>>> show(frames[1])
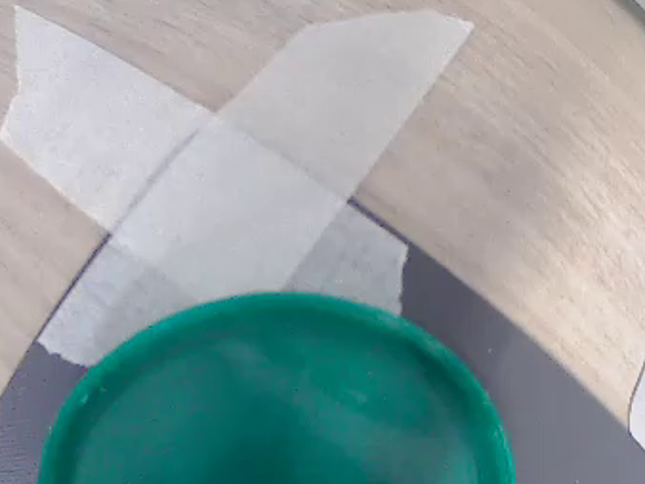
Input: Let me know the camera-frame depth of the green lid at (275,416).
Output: 0.087 m
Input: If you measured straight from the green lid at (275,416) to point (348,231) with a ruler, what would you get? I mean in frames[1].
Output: 0.035 m
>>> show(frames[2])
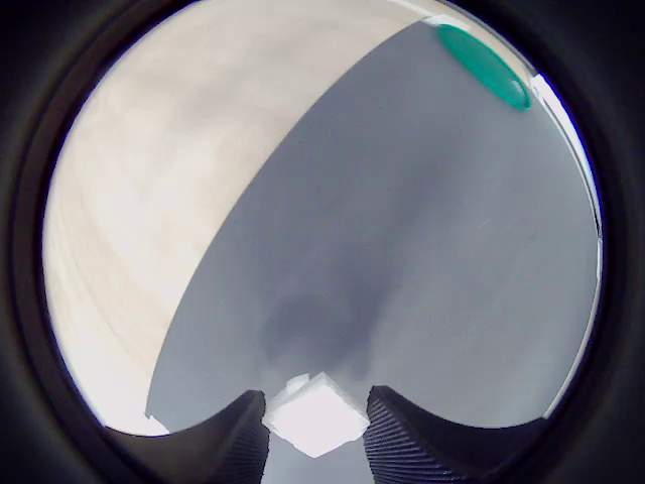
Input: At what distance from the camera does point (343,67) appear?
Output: 0.100 m
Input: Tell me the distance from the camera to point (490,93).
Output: 0.106 m
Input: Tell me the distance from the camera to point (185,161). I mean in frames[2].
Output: 0.095 m
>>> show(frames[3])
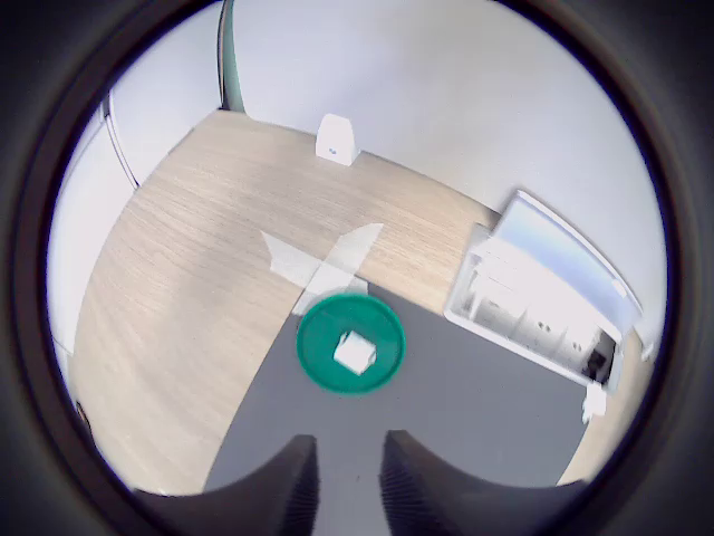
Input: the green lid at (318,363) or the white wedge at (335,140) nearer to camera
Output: the green lid
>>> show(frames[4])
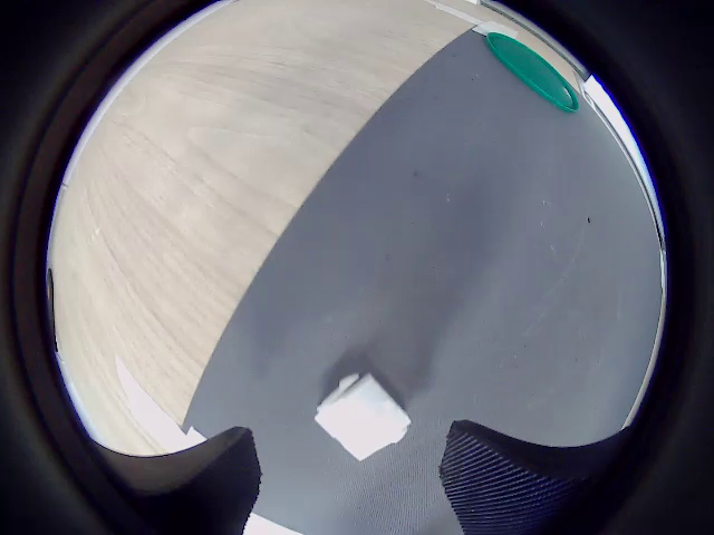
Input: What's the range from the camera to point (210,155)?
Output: 0.114 m
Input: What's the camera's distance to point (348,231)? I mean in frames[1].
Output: 0.099 m
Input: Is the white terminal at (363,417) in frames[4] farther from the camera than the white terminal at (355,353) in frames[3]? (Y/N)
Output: N
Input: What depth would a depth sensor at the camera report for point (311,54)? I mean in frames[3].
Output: 0.211 m
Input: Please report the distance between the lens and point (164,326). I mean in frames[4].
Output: 0.107 m
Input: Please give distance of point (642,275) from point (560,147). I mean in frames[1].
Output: 0.039 m
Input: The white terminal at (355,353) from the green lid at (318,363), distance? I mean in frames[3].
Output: 0.031 m
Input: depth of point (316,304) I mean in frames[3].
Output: 0.258 m
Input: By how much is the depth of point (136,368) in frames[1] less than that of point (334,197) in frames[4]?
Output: 0.030 m
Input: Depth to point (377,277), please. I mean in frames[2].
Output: 0.098 m
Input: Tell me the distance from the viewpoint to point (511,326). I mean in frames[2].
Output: 0.101 m
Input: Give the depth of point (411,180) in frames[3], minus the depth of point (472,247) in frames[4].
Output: 0.211 m
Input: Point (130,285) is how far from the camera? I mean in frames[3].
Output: 0.258 m
